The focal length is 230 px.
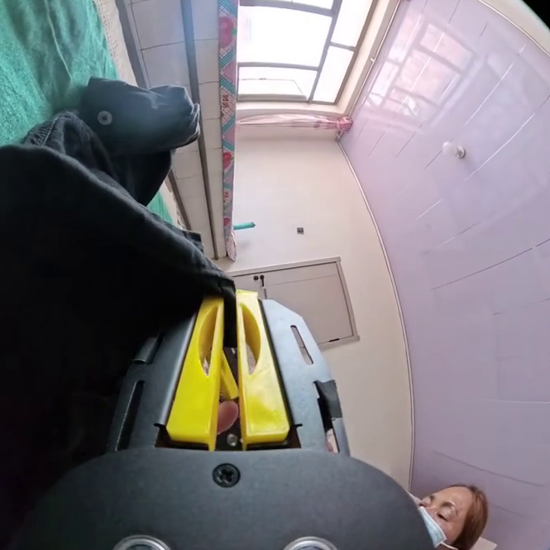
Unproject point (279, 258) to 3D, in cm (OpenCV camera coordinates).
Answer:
(7.6, -24.4, 339.3)

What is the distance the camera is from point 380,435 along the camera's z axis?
2.908 m

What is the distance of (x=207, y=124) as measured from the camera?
123.0cm

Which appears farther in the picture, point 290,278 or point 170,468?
point 290,278

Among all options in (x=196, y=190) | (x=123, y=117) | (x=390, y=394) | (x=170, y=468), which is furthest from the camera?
(x=390, y=394)

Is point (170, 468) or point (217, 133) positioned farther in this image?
point (217, 133)

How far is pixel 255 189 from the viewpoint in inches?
144.35

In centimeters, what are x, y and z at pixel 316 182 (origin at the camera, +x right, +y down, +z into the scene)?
(75.0, -161.0, 392.3)

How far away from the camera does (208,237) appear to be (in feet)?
8.470

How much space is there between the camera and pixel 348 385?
3.042m

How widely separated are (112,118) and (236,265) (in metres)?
3.045

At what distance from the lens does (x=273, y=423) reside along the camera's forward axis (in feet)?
0.204

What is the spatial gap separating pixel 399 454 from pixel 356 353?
201.5 centimetres

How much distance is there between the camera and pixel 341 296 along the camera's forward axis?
133.75 inches

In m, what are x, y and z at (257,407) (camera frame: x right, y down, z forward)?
(-0.004, 0.042, 0.066)

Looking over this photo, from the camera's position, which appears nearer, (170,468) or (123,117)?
(170,468)

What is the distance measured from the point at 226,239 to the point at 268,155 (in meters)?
2.158

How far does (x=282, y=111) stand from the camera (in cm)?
344.4

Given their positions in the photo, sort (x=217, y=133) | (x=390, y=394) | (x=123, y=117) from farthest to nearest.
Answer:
(x=390, y=394), (x=217, y=133), (x=123, y=117)

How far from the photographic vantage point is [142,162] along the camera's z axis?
0.338 m

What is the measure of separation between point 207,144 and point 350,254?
9.240 feet

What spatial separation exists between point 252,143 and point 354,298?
323.4 centimetres

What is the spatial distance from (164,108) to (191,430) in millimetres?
358
